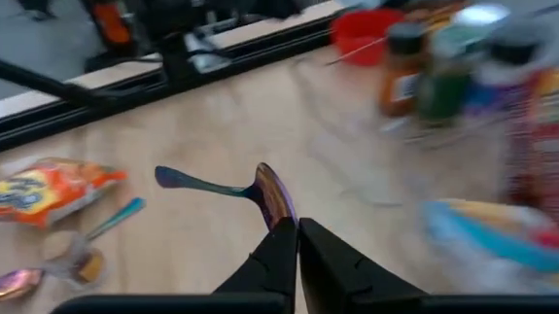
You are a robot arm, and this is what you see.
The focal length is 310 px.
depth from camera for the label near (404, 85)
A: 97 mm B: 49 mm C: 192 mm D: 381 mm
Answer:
D
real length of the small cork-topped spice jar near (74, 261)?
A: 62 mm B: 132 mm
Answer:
A
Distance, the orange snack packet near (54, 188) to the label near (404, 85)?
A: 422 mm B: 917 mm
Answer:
A
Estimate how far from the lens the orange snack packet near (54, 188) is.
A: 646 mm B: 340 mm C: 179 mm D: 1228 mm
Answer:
B
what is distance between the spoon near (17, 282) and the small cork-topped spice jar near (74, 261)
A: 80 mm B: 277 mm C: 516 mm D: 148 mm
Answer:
A
